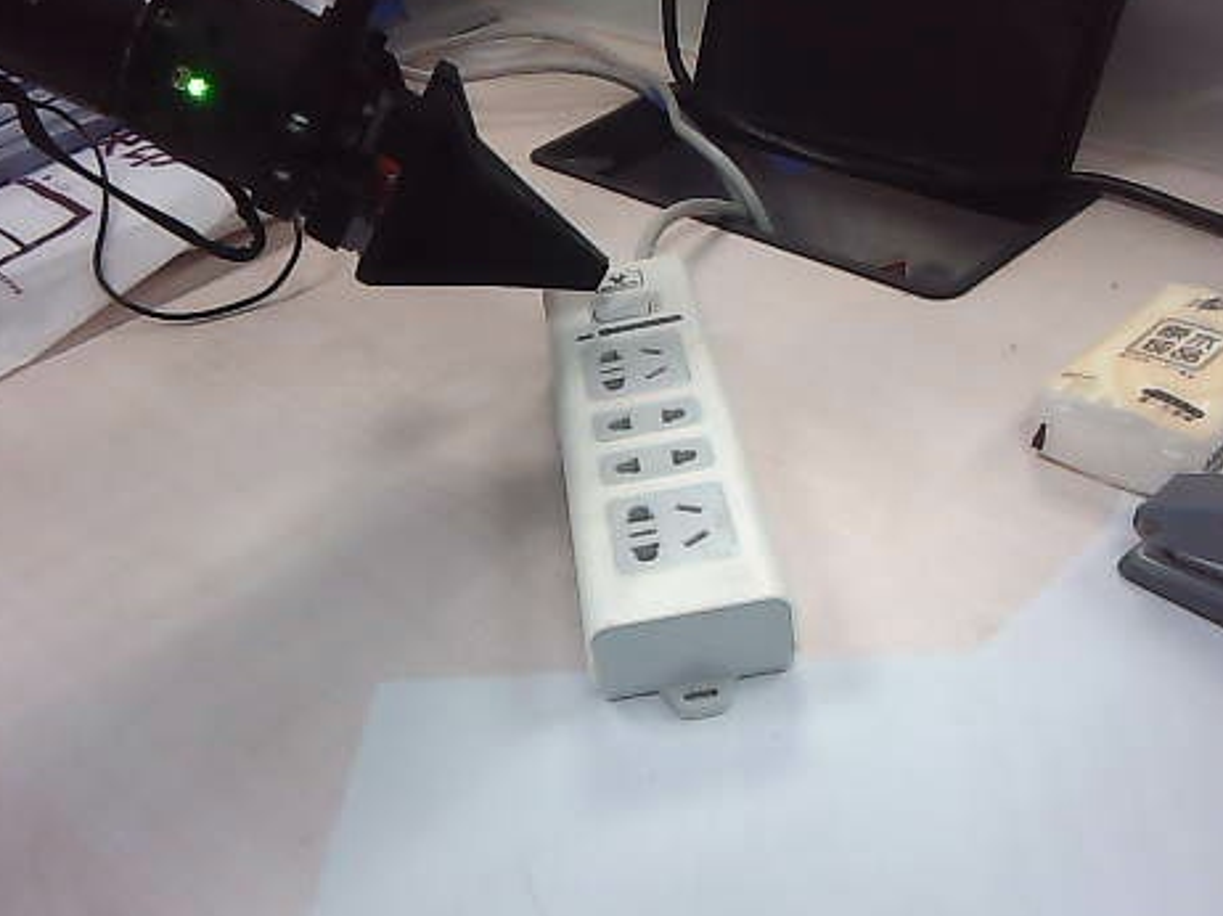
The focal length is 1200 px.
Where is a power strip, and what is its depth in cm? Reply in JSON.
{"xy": [684, 599], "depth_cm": 31.6}
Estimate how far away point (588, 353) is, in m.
0.413
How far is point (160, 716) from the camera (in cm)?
36.1
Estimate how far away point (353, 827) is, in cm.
32.0
